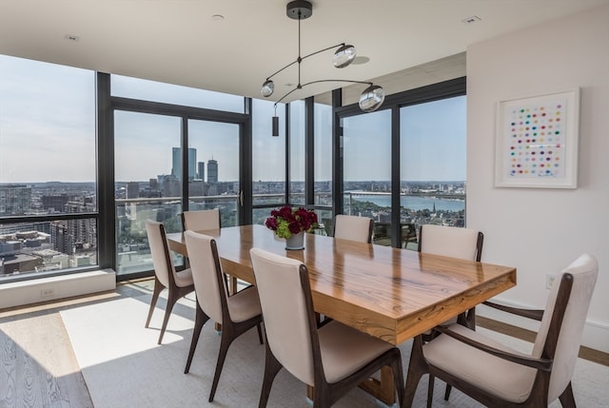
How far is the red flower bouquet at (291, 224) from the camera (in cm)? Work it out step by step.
Opposite edges: (267, 228), (313, 211)
True span ≈ 35.7 cm
Apparent span = sqrt((313 - 267)^2 + (228 - 211)^2) = 49 px
Focal length ≈ 370 px
Distance = focal length * true span / apparent span = 370 * 35.7 / 49 = 269.6 cm
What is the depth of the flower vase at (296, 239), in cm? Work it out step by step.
Opposite edges: (285, 240), (304, 240)
True span ≈ 14.0 cm
Apparent span = 304 - 285 = 19 px
Distance = focal length * true span / apparent span = 370 * 14.0 / 19 = 272.6 cm
